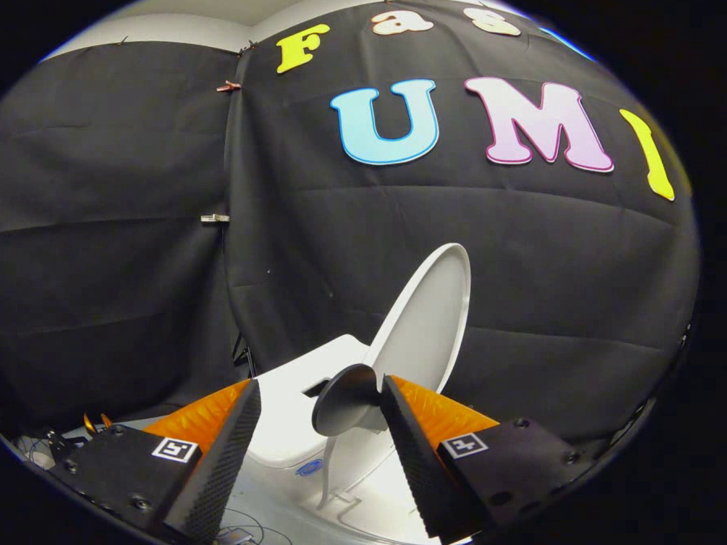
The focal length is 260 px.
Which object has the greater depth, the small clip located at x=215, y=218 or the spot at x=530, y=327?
Probably the small clip located at x=215, y=218.
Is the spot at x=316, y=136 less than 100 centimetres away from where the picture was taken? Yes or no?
Yes.
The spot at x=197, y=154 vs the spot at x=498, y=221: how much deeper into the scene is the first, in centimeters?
Looks like 10.0 centimetres.
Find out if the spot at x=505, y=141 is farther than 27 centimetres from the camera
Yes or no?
Yes.
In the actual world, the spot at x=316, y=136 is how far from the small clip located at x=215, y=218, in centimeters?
That's roughly 47.2 centimetres.
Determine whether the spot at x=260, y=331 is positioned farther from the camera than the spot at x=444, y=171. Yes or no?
Yes.
